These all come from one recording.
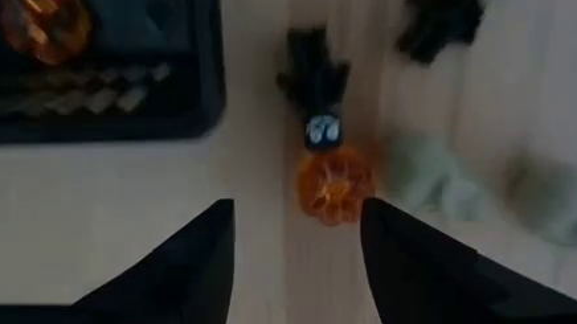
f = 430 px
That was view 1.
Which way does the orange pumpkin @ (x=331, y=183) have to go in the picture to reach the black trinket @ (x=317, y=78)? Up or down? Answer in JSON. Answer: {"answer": "up"}
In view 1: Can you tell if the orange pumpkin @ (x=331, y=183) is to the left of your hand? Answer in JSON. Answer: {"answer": false}
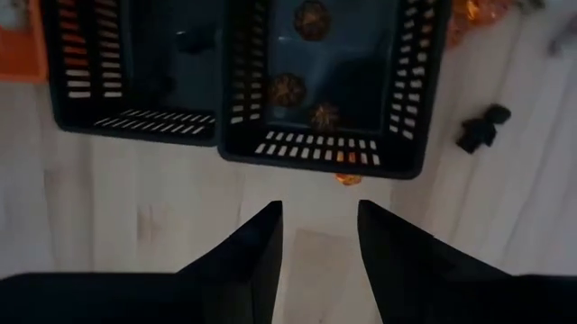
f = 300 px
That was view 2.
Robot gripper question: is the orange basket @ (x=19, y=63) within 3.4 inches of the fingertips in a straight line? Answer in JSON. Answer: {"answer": false}
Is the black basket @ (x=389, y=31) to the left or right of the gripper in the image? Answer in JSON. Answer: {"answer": "right"}
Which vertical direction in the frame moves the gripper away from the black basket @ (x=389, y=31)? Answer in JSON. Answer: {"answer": "down"}
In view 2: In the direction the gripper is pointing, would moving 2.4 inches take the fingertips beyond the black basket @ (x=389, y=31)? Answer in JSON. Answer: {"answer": false}
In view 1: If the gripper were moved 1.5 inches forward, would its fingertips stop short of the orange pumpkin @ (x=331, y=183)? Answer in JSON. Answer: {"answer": false}
